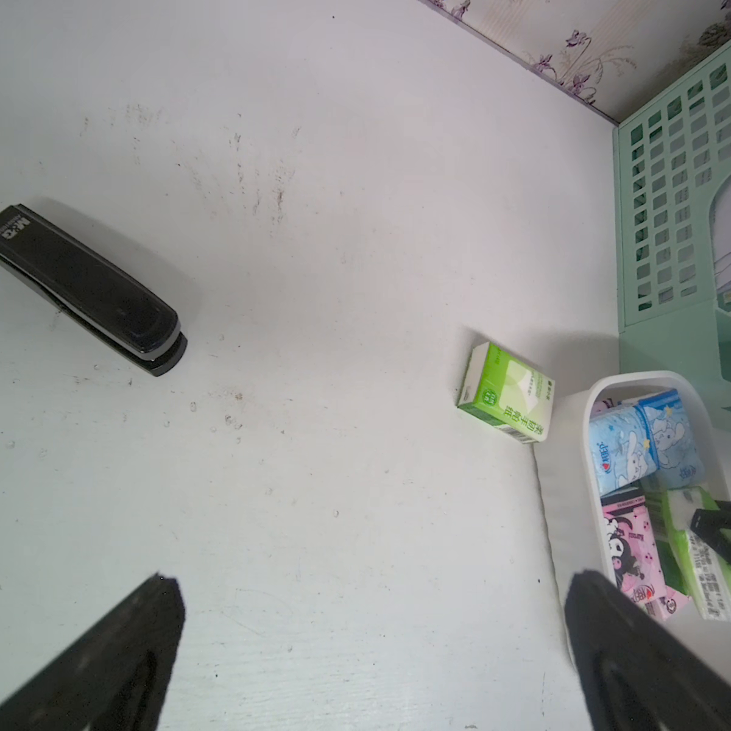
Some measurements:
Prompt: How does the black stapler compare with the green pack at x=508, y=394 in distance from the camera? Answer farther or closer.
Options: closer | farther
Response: closer

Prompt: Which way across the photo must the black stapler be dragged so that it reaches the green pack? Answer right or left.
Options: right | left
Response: right

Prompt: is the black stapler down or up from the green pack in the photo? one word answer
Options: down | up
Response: up

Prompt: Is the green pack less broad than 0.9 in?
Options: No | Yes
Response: No

